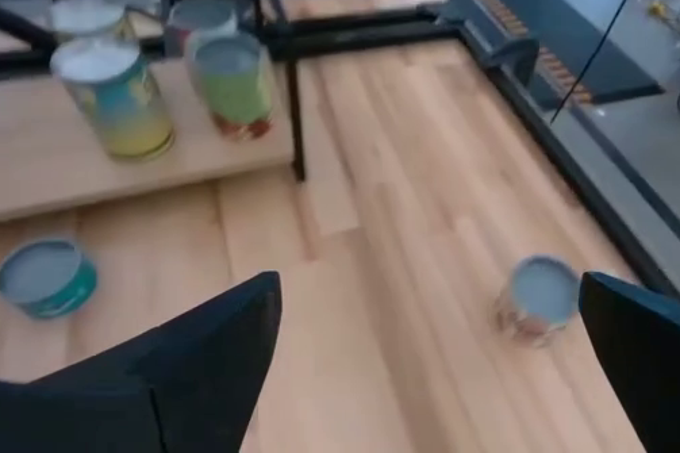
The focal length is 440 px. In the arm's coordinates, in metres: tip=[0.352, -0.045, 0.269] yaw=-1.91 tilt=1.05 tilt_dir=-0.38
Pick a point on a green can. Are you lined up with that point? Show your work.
Green can: pixel (229, 56)
Where the gripper would land, going straight down: below the image
Error right in the image ≈ -0.158 m
Error up in the image ≈ 0.324 m
Image right, in the arm's axes = (cos(yaw), sin(yaw)) = (cos(-1.91), sin(-1.91)) = (-0.333, -0.943)
Image up, in the arm's axes = (-sin(yaw), cos(yaw)) = (0.943, -0.333)
Move = error right × image right + error up × image up = -0.158 × (-0.333, -0.943) + 0.324 × (0.943, -0.333) = (0.358, 0.041) m
Target = tip + move = (0.352, -0.045) + (0.358, 0.041) = (0.710, -0.004) m
Length of the move = √(0.358² + 0.041²) = 0.360 m
Lined up (within 0.02 m)? 0.360 ≥ 0.02, so no
